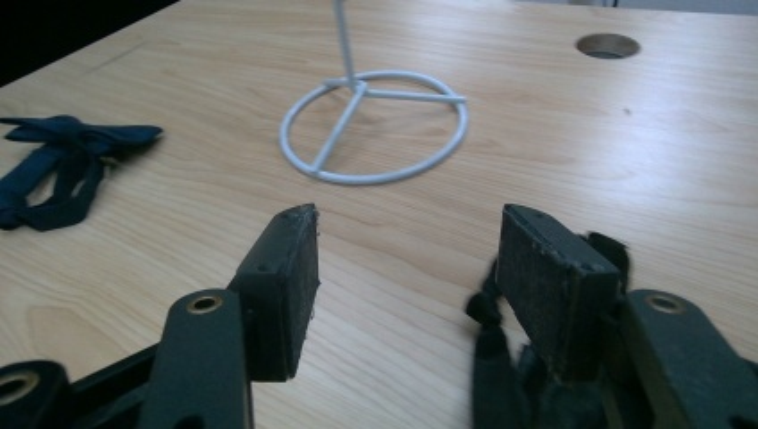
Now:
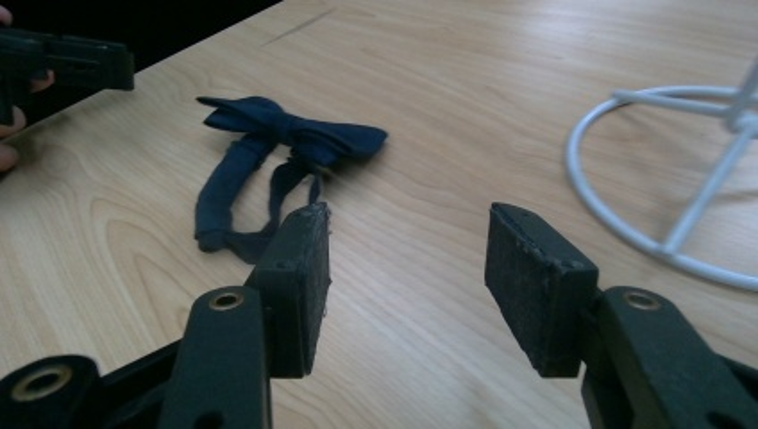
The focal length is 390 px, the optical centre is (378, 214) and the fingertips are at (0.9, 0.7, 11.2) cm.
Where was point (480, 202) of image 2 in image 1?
[219, 164]
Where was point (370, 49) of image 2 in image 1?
[169, 70]
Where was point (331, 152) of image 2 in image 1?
[106, 145]
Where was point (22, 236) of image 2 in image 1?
out of view
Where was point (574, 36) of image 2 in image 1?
[321, 45]
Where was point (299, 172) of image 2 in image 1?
[83, 163]
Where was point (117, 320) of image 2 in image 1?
out of view
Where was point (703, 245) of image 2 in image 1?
[344, 165]
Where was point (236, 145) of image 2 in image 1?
[37, 153]
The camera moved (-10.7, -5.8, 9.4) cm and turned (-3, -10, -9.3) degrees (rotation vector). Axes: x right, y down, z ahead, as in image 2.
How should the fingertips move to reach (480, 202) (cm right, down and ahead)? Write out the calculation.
Match in image 1: (219, 164)
Lens distortion: small
Corrected for the turn = (219, 164) rotated by (3, 10, 9.3) degrees = (304, 128)
Shift in x = 304 - 480 = -176 px
Pixels from centre = 304 - 378 = -74 px
Depth = (focal length * move right - pixels from centre * move ahead) / shift = (390 * (-10.7) - (-74) * 9.4) / (-176) = (-4173 - (-695.6)) / (-176) = -3477.4 / (-176) = 19.8 cm
Right of the camera = (x - centre x) * depth / focal length = (480 - 378) * 19.8 / 390 = 5.2 cm
Down from the camera = (y - centre y) * depth / focal length = (202 - 214) * 19.8 / 390 = -0.6 cm
Offset = (right, down, depth) - fingertips = (5.2, -0.6, 19.8) - (0.9, 0.7, 11.2) = (4.3, -1.3, 8.6) cm
Would closing now pinch that exact spot? no
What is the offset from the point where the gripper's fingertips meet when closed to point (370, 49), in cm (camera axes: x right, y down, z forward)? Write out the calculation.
Match in image 1: (169, 70)
Lens distortion: small
Corrected for the turn = (169, 70) rotated by (3, 10, 9.3) degrees = (272, 32)
Shift in x = 272 - 370 = -98 px
Pixels from centre = 272 - 378 = -106 px
Depth = (focal length * move right - pixels from centre * move ahead) / shift = (390 * (-10.7) - (-106) * 9.4) / (-98) = (-4173 - (-996.4)) / (-98) = -3176.6 / (-98) = 32.4 cm
Right of the camera = (x - centre x) * depth / focal length = (370 - 378) * 32.4 / 390 = -0.7 cm
Down from the camera = (y - centre y) * depth / focal length = (49 - 214) * 32.4 / 390 = -13.7 cm
Offset = (right, down, depth) - fingertips = (-0.7, -13.7, 32.4) - (0.9, 0.7, 11.2) = (-1.6, -14.4, 21.2) cm
Would closing now pinch that exact spot? no
